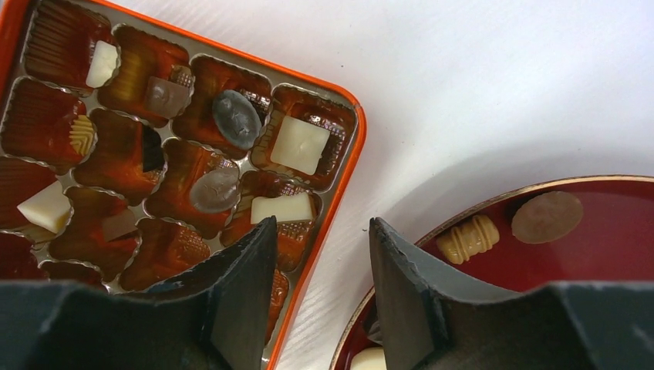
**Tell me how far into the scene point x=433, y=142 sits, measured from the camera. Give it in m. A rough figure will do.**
about 0.20 meters

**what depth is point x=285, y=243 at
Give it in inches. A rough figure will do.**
about 8 inches

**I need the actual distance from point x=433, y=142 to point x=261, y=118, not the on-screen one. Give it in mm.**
about 102 millimeters

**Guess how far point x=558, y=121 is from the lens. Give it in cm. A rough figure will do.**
about 19 centimeters

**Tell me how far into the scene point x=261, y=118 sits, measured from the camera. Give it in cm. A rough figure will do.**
about 18 centimeters

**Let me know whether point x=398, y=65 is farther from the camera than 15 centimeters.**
yes

